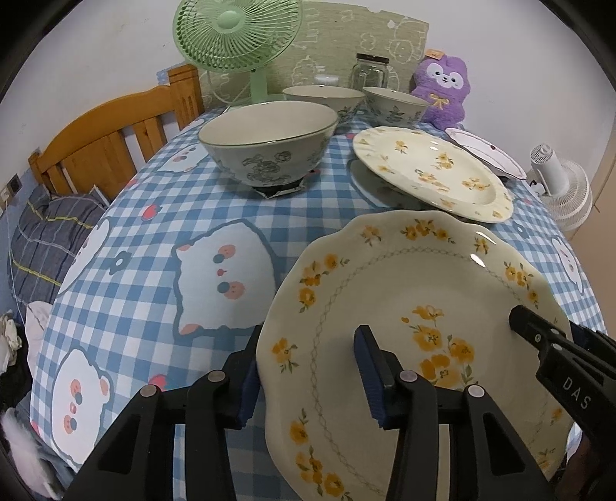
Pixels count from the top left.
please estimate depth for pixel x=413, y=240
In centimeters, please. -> about 15.7 centimeters
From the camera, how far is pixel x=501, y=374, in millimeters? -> about 109 millimeters
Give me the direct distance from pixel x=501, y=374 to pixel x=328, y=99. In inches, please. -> about 13.5 inches
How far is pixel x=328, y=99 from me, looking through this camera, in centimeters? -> about 25.1 centimeters
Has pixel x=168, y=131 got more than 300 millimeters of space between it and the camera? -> yes
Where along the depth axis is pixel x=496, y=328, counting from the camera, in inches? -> about 5.1 inches
